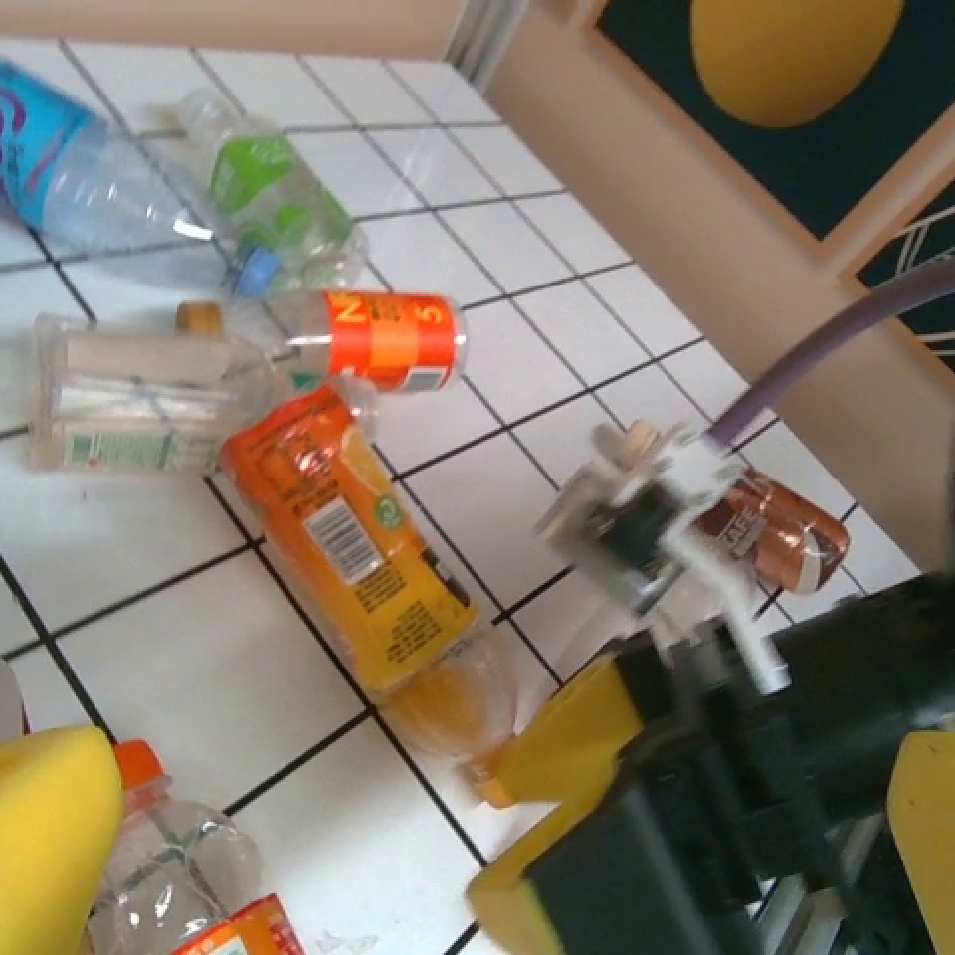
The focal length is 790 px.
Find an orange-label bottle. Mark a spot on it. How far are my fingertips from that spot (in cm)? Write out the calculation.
Where the fingertips would meet: at (505, 768), depth: about 9.4 cm
Orange-label bottle: at (305, 466), depth: about 32.3 cm
Forward = object depth - fingertip depth = 32.3 - 9.4 = 22.9 cm
Right of the fingertips: about -7.9 cm
Down from the fingertips: about -4.0 cm
Distance = sqrt(forward^2 + right^2 + down^2) = sqrt(22.9^2 + (-7.9)^2 + (-4.0)^2) = 24.6 cm
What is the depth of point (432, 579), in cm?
33.8
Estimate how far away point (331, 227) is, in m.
0.473
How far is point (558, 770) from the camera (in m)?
0.285
